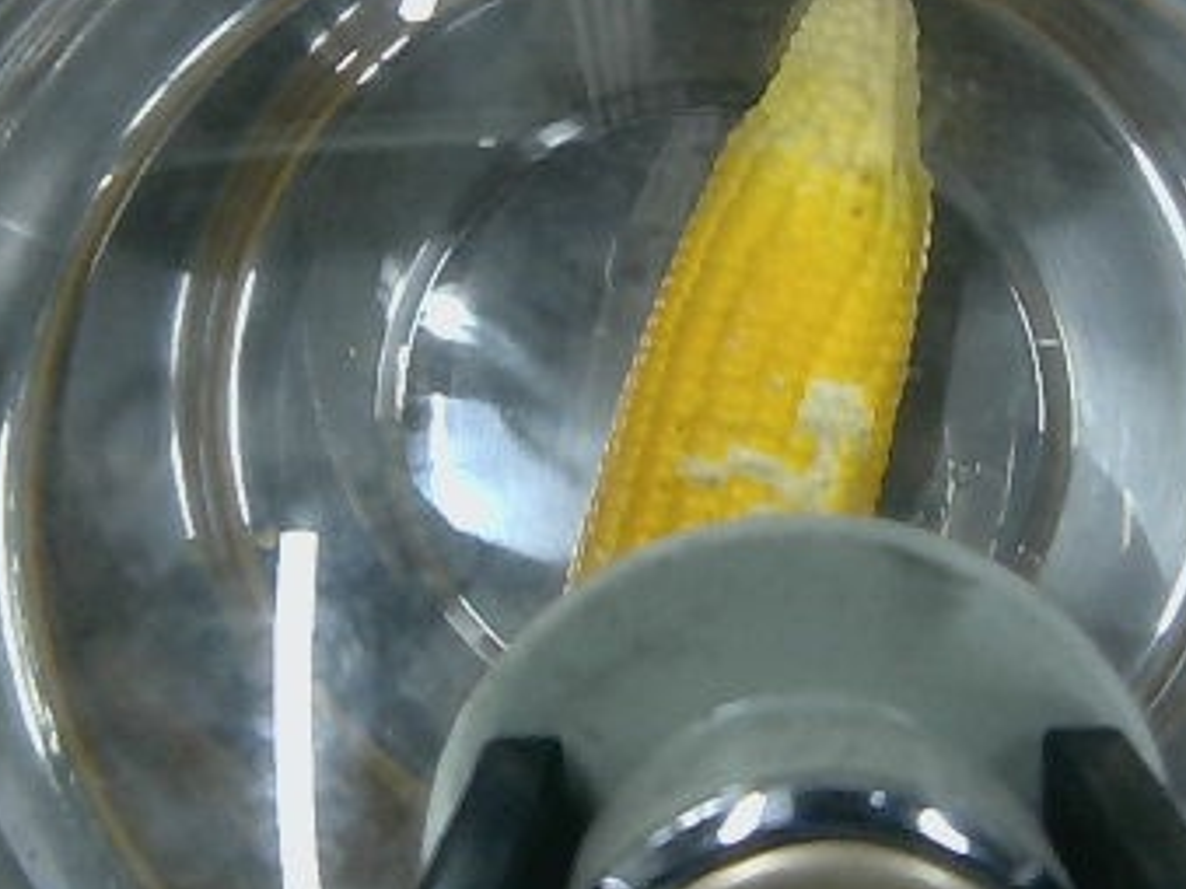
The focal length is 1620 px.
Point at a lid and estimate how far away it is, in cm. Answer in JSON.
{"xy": [201, 316], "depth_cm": 27.4}
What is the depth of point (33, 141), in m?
0.222
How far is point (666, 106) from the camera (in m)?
0.298
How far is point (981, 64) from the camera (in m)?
0.270
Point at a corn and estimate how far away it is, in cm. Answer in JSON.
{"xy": [767, 369], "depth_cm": 25.9}
